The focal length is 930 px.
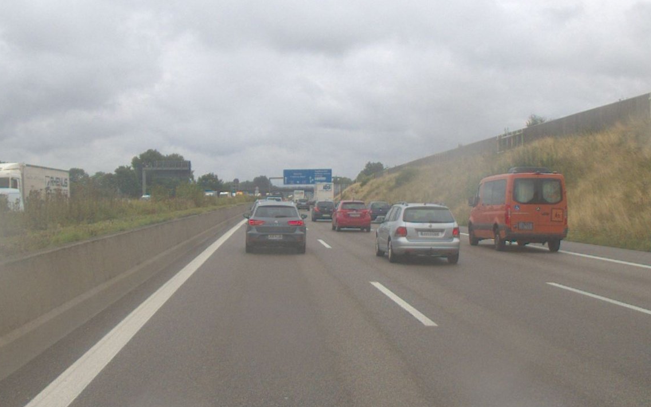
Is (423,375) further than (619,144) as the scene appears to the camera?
No

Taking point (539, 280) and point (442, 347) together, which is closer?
point (442, 347)

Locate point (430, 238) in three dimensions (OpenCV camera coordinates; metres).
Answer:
(2.42, 0.76, 21.45)

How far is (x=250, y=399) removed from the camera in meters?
7.11

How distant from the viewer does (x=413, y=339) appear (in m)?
10.5

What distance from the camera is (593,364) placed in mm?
8900

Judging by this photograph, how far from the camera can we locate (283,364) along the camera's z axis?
8.61 metres

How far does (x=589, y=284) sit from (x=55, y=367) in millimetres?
11948

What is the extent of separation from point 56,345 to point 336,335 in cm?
310

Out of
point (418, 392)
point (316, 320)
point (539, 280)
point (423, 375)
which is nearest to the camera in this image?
point (418, 392)

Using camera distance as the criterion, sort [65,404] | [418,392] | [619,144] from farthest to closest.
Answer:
[619,144], [418,392], [65,404]

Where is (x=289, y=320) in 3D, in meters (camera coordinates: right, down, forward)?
(-0.46, 1.41, 11.69)

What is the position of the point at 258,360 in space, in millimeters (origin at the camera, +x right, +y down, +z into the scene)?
(-652, 1448, 8967)

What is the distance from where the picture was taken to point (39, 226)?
16.7 m

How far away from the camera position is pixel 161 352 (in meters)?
9.23

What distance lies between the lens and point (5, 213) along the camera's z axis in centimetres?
1600

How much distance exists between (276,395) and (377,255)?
18.4m

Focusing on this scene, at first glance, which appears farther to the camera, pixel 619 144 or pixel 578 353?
pixel 619 144

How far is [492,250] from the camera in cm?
2888

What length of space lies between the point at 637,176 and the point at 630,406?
43435mm

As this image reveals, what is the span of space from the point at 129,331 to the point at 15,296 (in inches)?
97.5

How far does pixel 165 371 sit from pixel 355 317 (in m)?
4.35

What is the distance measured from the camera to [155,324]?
443 inches
